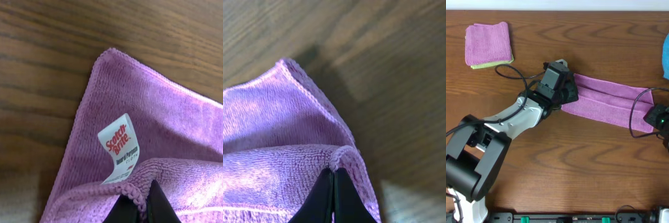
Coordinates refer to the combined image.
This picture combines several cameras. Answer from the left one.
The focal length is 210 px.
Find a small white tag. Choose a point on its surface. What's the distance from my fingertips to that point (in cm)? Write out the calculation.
Where the fingertips would meet: at (139, 190), depth ≈ 9.5 cm
Small white tag: at (119, 147), depth ≈ 14.2 cm
Ahead = object depth - fingertip depth = 14.2 - 9.5 = 4.7 cm
Right of the fingertips ≈ -1.4 cm
Down from the fingertips ≈ -1.2 cm
Distance = √(ahead² + right² + down²) = √(4.7² + (-1.4)² + (-1.2)²) = 5.0 cm
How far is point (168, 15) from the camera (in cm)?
18.4
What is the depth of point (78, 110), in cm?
13.4
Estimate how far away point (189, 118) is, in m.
0.188
